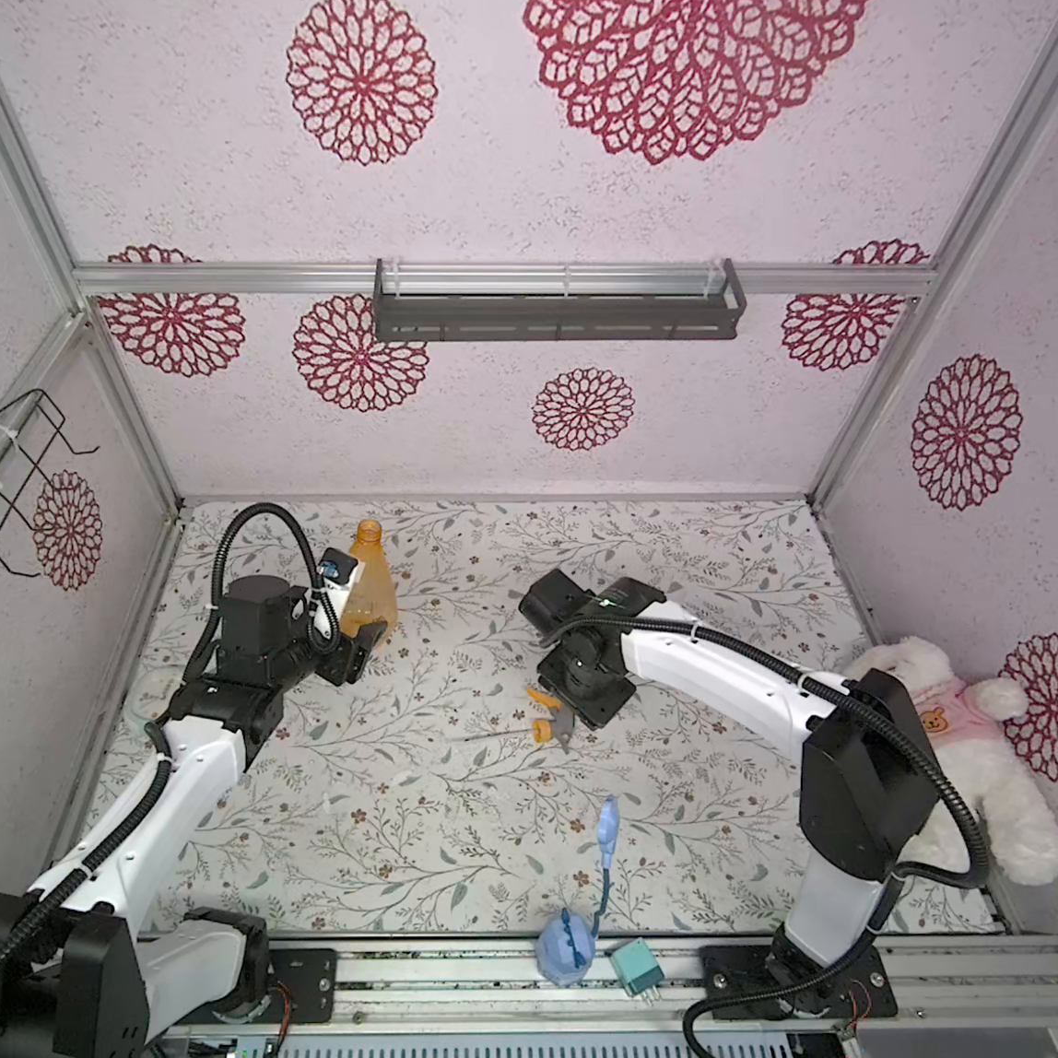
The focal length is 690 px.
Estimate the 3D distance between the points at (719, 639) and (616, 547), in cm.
60.9
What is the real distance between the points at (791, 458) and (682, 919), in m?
0.82
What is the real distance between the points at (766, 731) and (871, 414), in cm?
80.9
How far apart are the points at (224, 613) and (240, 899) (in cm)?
40.9
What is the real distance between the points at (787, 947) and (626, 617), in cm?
36.8
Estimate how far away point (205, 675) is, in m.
0.65
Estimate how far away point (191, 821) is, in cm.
51.9
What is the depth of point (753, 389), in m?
1.12
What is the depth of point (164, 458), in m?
1.20
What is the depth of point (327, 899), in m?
0.82
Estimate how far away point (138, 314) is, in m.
1.00
